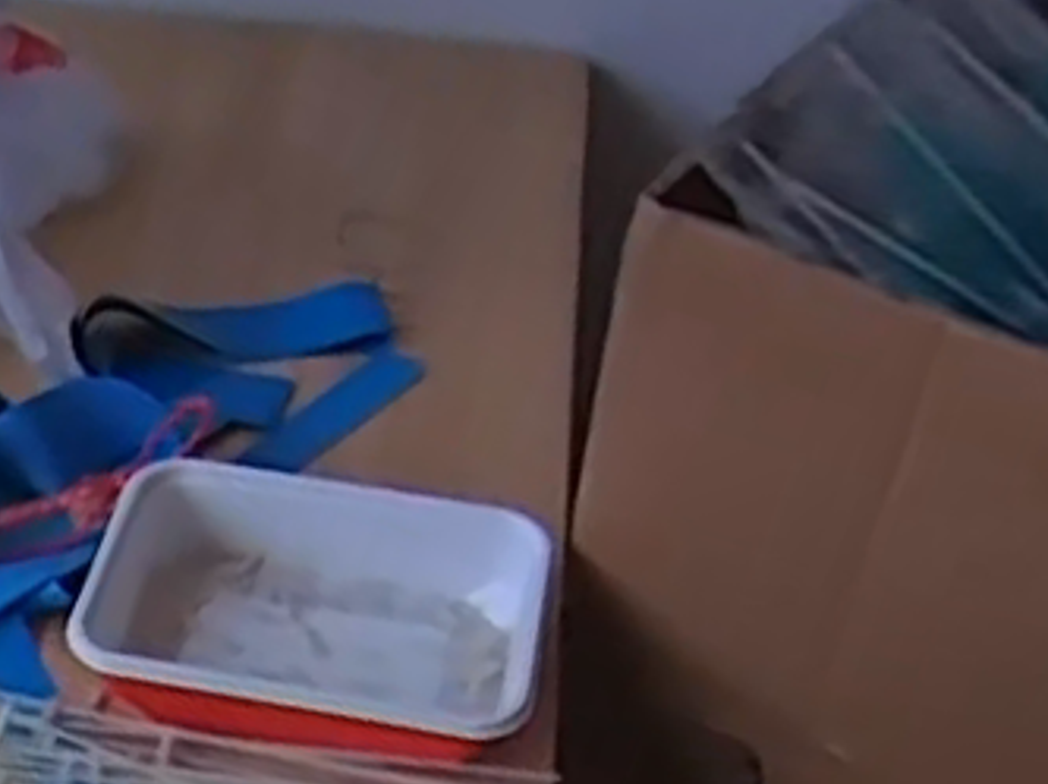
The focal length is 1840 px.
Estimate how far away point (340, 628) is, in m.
0.678
